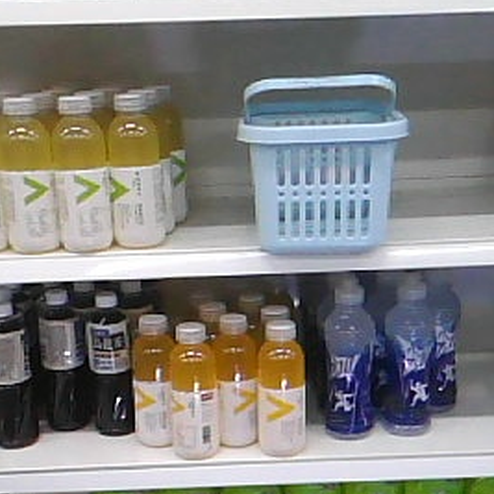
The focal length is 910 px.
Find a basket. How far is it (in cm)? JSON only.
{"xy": [317, 191], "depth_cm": 106.2}
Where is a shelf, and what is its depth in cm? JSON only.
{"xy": [483, 241], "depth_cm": 113.4}
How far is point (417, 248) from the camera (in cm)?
112.5
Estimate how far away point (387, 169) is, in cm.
105.6
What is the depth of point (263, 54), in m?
1.38
